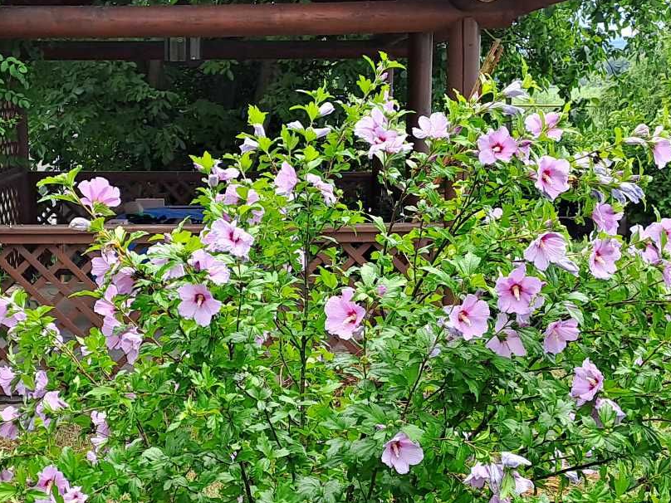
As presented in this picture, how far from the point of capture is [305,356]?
2.48m

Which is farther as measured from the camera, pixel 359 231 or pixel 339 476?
pixel 359 231

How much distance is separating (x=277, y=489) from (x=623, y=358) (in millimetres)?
737

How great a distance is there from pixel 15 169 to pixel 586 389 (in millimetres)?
7010

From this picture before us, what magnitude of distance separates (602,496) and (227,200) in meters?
0.99

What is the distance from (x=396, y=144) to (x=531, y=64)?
9564mm

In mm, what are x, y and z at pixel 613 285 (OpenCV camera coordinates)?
(549, 69, 2253)

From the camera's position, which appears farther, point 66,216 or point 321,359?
point 66,216

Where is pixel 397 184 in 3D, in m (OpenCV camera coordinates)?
(0.13, -0.14, 2.45)

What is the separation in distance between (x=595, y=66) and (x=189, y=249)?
35.3ft

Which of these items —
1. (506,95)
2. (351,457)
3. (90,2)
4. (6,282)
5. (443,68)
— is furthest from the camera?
(443,68)

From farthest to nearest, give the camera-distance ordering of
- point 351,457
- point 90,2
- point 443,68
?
1. point 443,68
2. point 90,2
3. point 351,457

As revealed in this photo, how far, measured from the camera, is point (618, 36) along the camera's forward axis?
12279 millimetres

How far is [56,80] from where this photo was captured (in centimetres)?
1098

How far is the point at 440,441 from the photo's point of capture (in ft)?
6.86

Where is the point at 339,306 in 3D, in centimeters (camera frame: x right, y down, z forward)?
(1, 10, 209)

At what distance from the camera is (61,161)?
11.6m

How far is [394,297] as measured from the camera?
218 cm

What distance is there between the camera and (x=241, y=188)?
2.37 m

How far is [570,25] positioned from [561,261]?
9.93 metres

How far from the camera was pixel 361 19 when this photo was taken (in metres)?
6.08

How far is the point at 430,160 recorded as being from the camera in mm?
2416

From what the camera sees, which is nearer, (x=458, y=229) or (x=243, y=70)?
(x=458, y=229)
